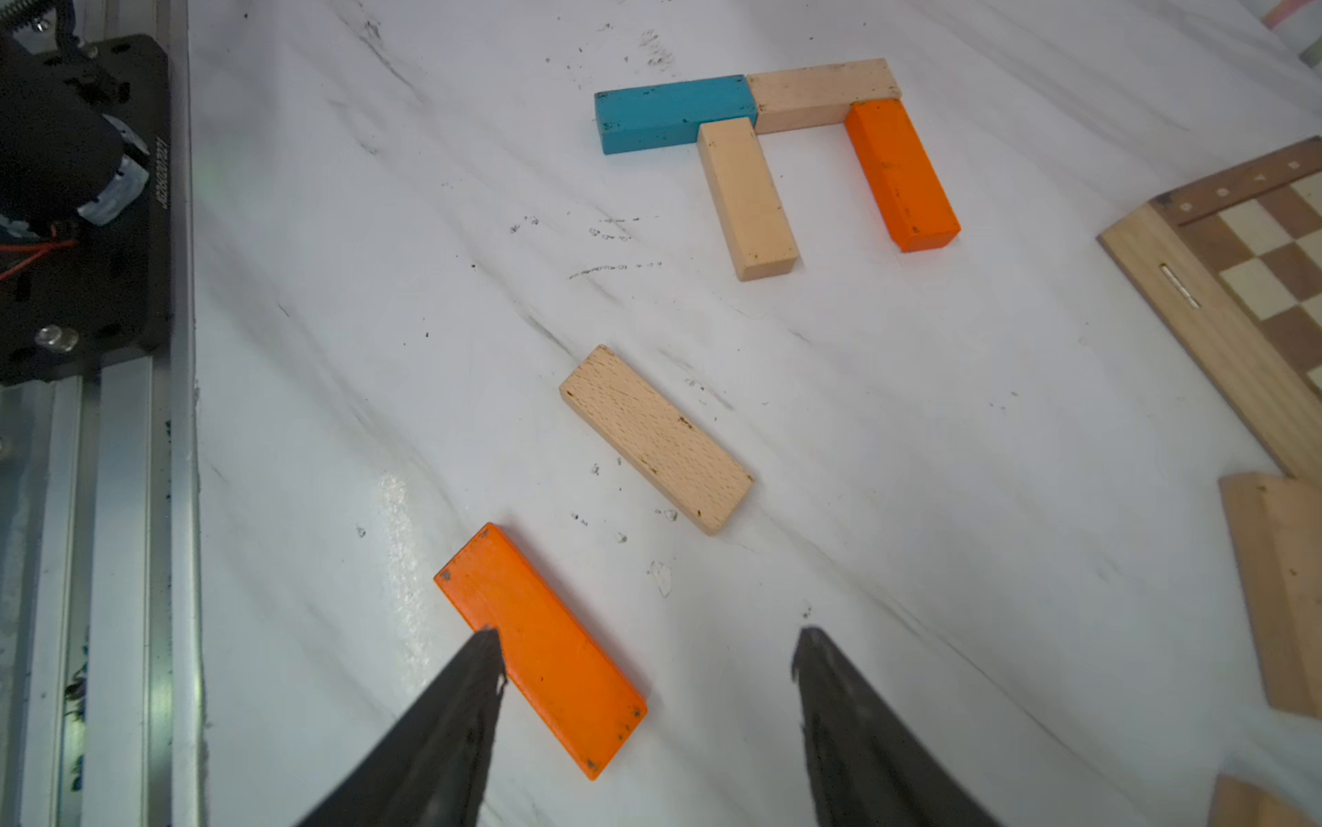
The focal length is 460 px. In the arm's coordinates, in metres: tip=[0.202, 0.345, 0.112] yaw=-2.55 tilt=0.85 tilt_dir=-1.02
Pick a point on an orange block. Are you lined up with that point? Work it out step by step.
Orange block: at (580, 693)
Where the gripper would land, going straight down: (634, 629)
Offset right in the image ≈ -0.019 m
Offset up in the image ≈ -0.020 m
Image right, in the arm's axes = (cos(yaw), sin(yaw)) = (cos(-2.55), sin(-2.55)) = (-0.830, -0.558)
Image up, in the arm's axes = (-sin(yaw), cos(yaw)) = (0.558, -0.830)
Move = offset right × image right + offset up × image up = -0.019 × (-0.830, -0.558) + (-0.020) × (0.558, -0.830) = (0.005, 0.027) m
New position = tip + move = (0.202, 0.345) + (0.005, 0.027) = (0.207, 0.372) m
Length of the move = √(0.005² + 0.027²) = 0.027 m
Lined up (within 0.02 m)? 0.027 ≥ 0.02, so no
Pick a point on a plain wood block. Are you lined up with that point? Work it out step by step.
Plain wood block: at (613, 397)
Where the gripper would land, going straight down: (634, 629)
Offset right in the image ≈ -0.012 m
Offset up in the image ≈ 0.086 m
Image right, in the arm's axes = (cos(yaw), sin(yaw)) = (cos(-2.55), sin(-2.55)) = (-0.830, -0.558)
Image up, in the arm's axes = (-sin(yaw), cos(yaw)) = (0.558, -0.830)
Move = offset right × image right + offset up × image up = -0.012 × (-0.830, -0.558) + 0.086 × (0.558, -0.830) = (0.058, -0.065) m
New position = tip + move = (0.202, 0.345) + (0.058, -0.065) = (0.260, 0.280) m
Length of the move = √(0.058² + (-0.065)²) = 0.087 m
Lined up (within 0.02 m)? 0.087 ≥ 0.02, so no
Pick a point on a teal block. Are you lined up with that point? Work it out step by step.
Teal block: at (644, 116)
Where the gripper would land, going straight down: (634, 629)
Offset right in the image ≈ 0.001 m
Offset up in the image ≈ 0.243 m
Image right, in the arm's axes = (cos(yaw), sin(yaw)) = (cos(-2.55), sin(-2.55)) = (-0.830, -0.558)
Image up, in the arm's axes = (-sin(yaw), cos(yaw)) = (0.558, -0.830)
Move = offset right × image right + offset up × image up = 0.001 × (-0.830, -0.558) + 0.243 × (0.558, -0.830) = (0.135, -0.202) m
New position = tip + move = (0.202, 0.345) + (0.135, -0.202) = (0.337, 0.143) m
Length of the move = √(0.135² + (-0.202)²) = 0.243 m
Lined up (within 0.02 m)? 0.243 ≥ 0.02, so no
